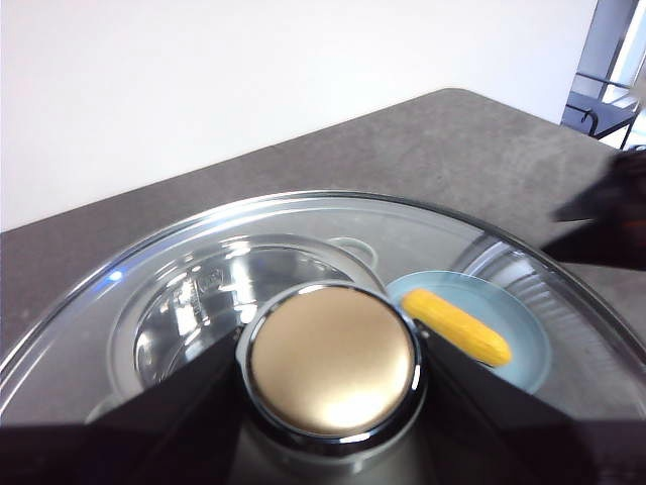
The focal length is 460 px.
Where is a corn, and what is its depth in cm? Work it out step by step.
Location: (454, 325)
Edge pixels: (406, 293), (509, 361)
Size in the image = sqrt((509 - 406)^2 + (361 - 293)^2) = 123 px
Physical size ≈ 13.6 cm
Depth = focal length * physical size / size in the image = 460 * 13.6 / 123 = 50.9 cm
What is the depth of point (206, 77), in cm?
78.3
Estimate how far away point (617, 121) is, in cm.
189.2
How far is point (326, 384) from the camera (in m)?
0.09
